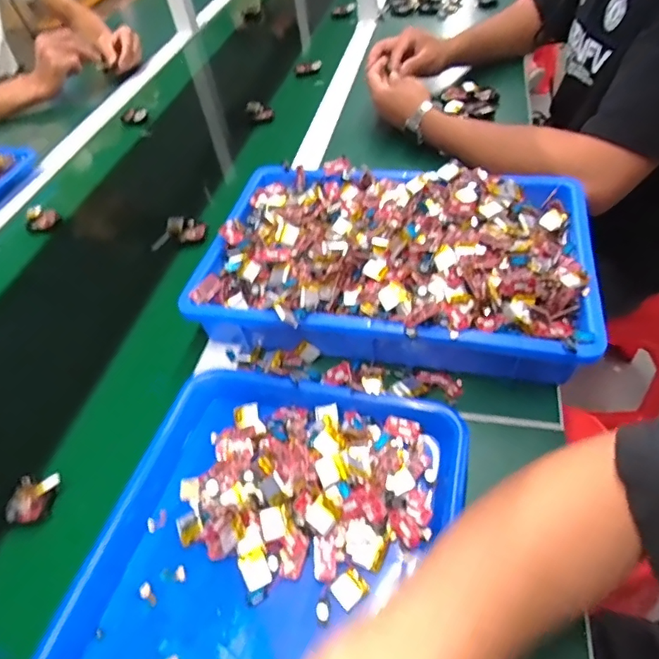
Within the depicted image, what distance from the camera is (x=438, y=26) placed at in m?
1.05

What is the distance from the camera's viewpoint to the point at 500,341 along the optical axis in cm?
40.4

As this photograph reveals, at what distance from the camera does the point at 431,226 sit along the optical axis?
481 millimetres

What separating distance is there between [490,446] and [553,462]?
0.18 m

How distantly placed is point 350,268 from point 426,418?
15.4 cm

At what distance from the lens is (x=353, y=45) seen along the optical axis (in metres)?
1.04

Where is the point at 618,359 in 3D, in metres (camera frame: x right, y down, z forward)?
(0.722, 0.075, 1.259)

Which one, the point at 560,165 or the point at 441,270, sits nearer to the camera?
the point at 441,270

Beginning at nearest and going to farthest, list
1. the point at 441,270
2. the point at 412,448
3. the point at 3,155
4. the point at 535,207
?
the point at 412,448 → the point at 441,270 → the point at 535,207 → the point at 3,155

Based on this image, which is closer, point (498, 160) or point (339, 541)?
point (339, 541)

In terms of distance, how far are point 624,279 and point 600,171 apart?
1.217 ft

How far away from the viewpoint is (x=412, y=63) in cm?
73.4

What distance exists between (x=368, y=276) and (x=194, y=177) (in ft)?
3.32

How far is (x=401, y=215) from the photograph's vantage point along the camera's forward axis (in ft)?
1.60

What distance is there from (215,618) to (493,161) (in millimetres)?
570

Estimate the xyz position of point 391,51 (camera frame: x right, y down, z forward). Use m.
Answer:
(0.094, -0.418, 0.758)

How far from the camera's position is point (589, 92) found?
709 millimetres

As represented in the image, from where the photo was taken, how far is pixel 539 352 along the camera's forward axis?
1.311 feet

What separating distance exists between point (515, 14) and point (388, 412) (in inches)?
29.46

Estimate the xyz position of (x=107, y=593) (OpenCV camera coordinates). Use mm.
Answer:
(-160, 190, 364)

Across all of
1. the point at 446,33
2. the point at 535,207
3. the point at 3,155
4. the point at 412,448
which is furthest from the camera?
the point at 446,33

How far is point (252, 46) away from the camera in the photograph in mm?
2163

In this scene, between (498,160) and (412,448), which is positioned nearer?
(412,448)
